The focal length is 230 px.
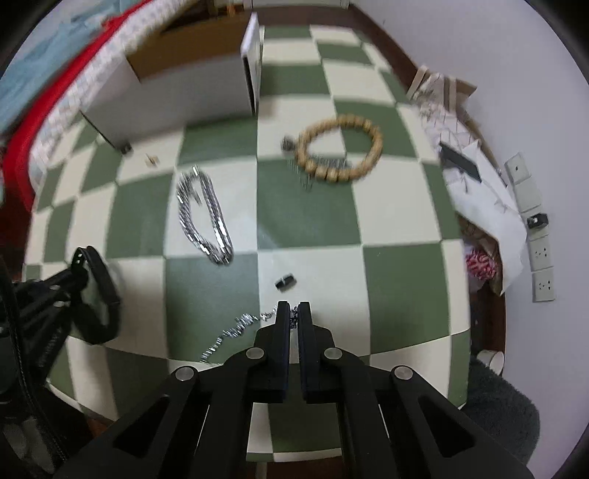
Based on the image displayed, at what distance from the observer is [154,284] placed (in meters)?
0.155

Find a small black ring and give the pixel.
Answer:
(285,282)

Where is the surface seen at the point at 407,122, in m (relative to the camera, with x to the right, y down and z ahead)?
(0.123, -0.138, 0.195)

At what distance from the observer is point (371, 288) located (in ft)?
0.514

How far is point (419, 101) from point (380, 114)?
1.624 feet

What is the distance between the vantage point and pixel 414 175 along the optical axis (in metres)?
0.179

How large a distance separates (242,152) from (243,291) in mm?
116

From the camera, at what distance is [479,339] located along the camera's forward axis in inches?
20.65

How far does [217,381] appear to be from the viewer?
0.064m

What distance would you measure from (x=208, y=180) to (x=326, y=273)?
121 mm

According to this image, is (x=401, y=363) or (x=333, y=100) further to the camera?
(x=333, y=100)

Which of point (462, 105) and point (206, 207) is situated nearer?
point (206, 207)

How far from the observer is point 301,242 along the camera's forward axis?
164 millimetres

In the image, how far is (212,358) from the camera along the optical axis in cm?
14.4

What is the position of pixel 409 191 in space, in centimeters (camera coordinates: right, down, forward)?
(10.1, -5.1, 17.5)

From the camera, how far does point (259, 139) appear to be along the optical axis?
184 mm

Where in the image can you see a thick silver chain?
(204, 217)

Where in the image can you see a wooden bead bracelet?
[340,153]

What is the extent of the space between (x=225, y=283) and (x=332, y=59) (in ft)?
0.991

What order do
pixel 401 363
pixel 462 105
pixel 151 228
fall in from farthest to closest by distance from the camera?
pixel 462 105, pixel 151 228, pixel 401 363

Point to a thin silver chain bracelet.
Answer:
(235, 329)
